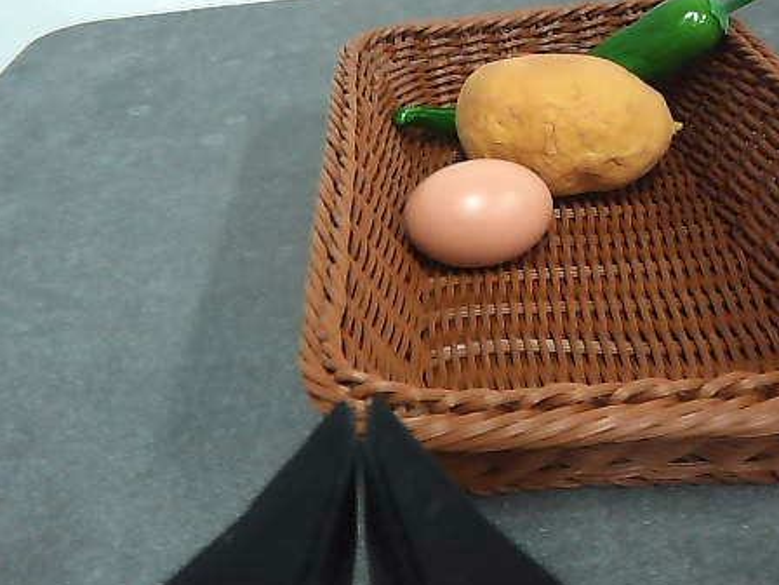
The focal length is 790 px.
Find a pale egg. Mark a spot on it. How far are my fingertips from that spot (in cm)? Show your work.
Where the fingertips would meet: pixel (367, 424), depth ≈ 12.3 cm
Pale egg: pixel (479, 211), depth ≈ 30.6 cm
Forward = object depth − fingertip depth = 30.6 − 12.3 = 18.3 cm
Right of the fingertips ≈ 4.5 cm
Down from the fingertips ≈ -3.9 cm
Distance = √(forward² + right² + down²) = √(18.3² + 4.5² + (-3.9)²) = 19.2 cm
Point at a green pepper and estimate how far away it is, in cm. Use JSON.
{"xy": [668, 32], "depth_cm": 36.7}
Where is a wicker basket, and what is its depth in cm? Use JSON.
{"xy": [576, 416], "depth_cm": 19.2}
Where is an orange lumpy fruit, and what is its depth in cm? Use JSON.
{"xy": [565, 122], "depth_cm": 32.6}
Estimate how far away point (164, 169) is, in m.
0.456
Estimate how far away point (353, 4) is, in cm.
68.1
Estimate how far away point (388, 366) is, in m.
0.256
